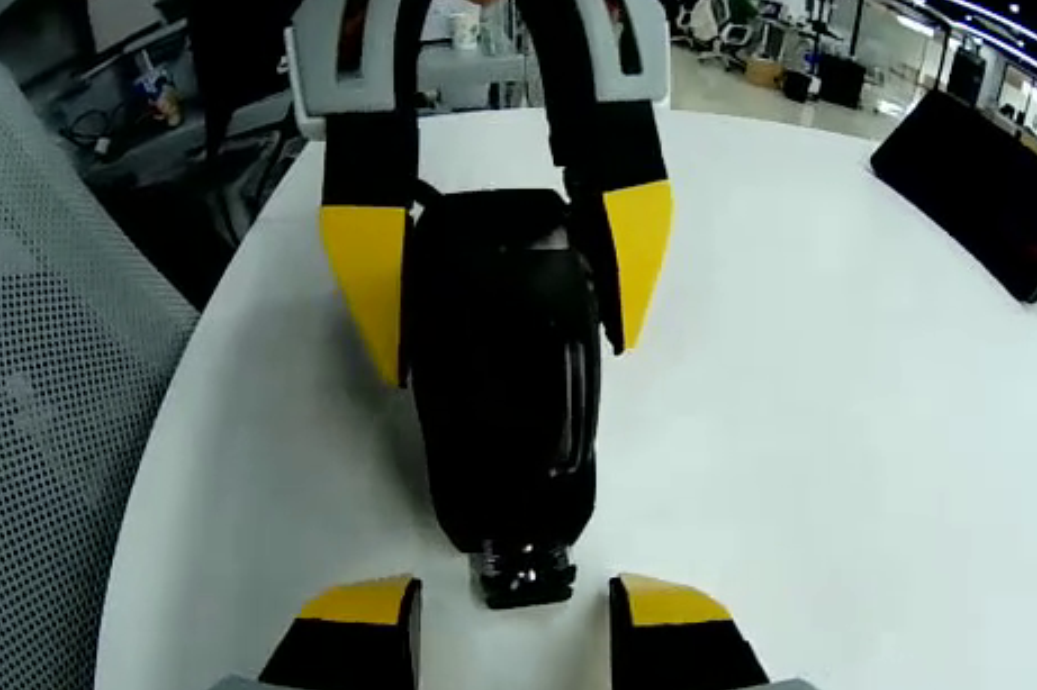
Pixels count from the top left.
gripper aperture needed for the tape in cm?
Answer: 4.2 cm
